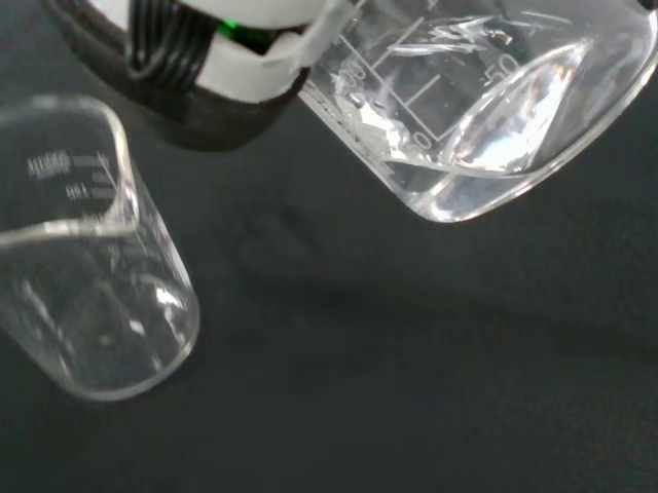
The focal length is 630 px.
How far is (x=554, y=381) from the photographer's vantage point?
0.237 meters

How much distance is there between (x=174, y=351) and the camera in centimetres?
25.5

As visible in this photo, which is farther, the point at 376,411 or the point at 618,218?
the point at 618,218

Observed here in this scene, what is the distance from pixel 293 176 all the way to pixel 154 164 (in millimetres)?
74

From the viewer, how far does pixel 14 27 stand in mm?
425

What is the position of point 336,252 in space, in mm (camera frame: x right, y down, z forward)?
(2, 2, 283)

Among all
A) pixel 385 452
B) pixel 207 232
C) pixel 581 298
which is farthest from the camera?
pixel 207 232

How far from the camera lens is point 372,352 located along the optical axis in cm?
25.0

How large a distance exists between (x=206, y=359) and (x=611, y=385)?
0.509ft

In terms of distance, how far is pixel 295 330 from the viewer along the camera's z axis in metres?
0.259

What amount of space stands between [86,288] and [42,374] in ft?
0.135

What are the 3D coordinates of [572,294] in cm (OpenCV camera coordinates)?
(9.9, 1.9, 26.1)

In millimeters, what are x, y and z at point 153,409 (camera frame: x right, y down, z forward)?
(-68, 62, 241)

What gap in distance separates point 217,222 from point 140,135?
3.28 inches

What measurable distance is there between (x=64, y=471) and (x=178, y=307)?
75 mm

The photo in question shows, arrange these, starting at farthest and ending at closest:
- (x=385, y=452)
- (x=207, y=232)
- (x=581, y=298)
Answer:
1. (x=207, y=232)
2. (x=581, y=298)
3. (x=385, y=452)

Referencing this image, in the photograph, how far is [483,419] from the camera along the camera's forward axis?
23.0cm

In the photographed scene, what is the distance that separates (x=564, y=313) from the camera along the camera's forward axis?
0.255 meters

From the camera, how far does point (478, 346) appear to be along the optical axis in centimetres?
24.9

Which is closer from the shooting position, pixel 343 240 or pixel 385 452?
pixel 385 452

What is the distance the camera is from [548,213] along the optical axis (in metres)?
0.289

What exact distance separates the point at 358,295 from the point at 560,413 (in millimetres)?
90

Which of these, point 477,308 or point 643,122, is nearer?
point 477,308
